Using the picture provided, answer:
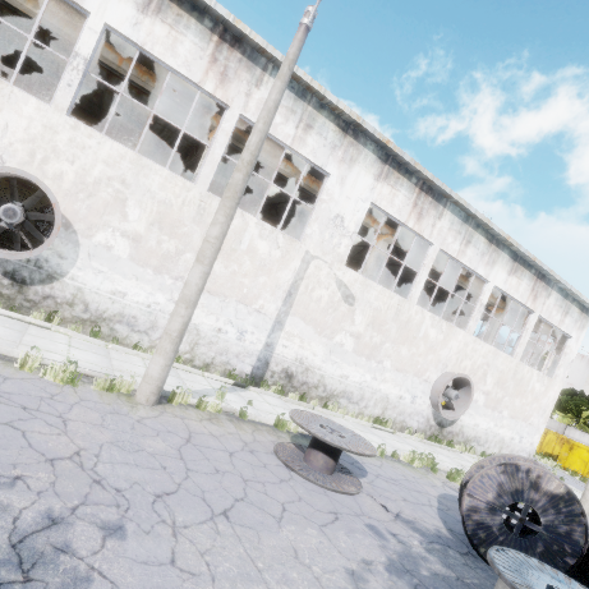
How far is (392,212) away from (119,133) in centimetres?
2080

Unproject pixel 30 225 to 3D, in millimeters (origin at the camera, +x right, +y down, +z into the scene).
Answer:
(-7137, -1833, 11025)

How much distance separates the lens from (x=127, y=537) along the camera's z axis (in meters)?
4.19

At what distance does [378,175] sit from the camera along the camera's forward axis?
1564 centimetres

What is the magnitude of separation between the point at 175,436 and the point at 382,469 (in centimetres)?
622

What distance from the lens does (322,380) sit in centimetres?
1581

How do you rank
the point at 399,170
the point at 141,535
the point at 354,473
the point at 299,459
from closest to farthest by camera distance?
the point at 141,535, the point at 299,459, the point at 354,473, the point at 399,170

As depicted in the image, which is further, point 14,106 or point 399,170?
point 399,170

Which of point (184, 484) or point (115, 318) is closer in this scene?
point (184, 484)

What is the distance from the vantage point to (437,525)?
27.7 ft

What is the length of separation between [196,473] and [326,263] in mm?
10089

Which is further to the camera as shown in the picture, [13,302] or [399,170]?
[399,170]

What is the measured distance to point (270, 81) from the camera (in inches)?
521

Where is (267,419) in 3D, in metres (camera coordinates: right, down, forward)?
(-0.71, 3.32, 10.58)

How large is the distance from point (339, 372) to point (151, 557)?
41.1 feet

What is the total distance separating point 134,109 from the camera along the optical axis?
23156 mm

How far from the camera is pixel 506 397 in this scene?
21321 mm

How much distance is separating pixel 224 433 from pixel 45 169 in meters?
8.34

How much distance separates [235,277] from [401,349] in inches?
320

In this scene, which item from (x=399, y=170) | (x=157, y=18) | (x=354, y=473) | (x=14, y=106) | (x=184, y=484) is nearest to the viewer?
(x=184, y=484)

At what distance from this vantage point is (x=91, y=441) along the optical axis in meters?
5.86

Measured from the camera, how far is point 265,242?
13.9 metres

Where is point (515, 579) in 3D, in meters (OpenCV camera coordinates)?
(2.82, 3.64, 5.07)
